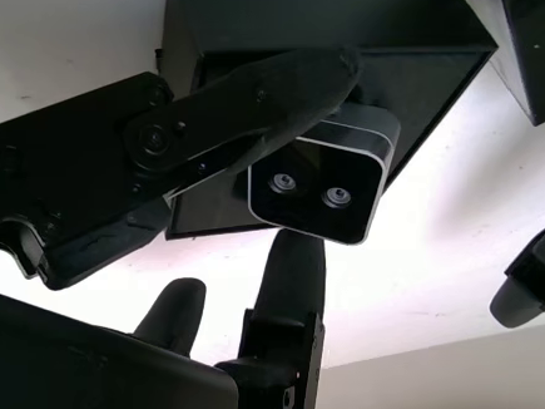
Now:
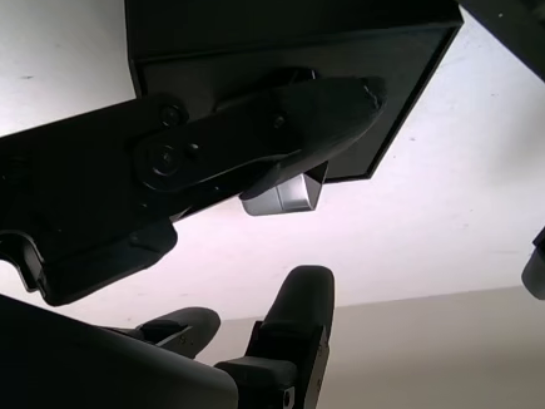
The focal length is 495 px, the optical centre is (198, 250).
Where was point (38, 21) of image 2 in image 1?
[55, 31]
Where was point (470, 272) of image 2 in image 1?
[389, 335]
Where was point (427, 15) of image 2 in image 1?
[467, 38]
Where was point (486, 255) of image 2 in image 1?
[406, 316]
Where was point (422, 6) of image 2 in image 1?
[461, 32]
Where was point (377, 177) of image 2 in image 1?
hidden
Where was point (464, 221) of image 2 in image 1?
[396, 280]
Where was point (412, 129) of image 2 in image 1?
hidden
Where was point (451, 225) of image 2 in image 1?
[385, 284]
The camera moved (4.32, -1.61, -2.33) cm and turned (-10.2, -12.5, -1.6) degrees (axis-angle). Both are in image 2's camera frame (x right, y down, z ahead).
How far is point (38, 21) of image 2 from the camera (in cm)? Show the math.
In image 1: (55, 31)
Lens distortion: small
Without the rotation = (55, 31) rotated by (10.2, 12.5, 1.6) degrees = (166, -76)
Disparity in x = 166 - 38 = 128 px
Pixels from centre = 166 - 198 = -32 px
Depth = (focal length * move right - pixels from centre * move ahead) / disparity = (495 * 4.32 - (-32) * (-2.33)) / 128 = (2138.4 - 74.56) / 128 = 2063.84 / 128 = 16.1 cm
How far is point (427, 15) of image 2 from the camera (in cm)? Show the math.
In image 1: (467, 38)
Lens distortion: small
Without the rotation = (467, 38) rotated by (10.2, 12.5, 1.6) degrees = (682, -116)
Disparity in x = 682 - 427 = 255 px
Pixels from centre = 682 - 198 = 484 px
Depth = (focal length * move right - pixels from centre * move ahead) / disparity = (495 * 4.32 - 484 * (-2.33)) / 255 = (2138.4 - (-1127.72)) / 255 = 3266.12 / 255 = 12.8 cm
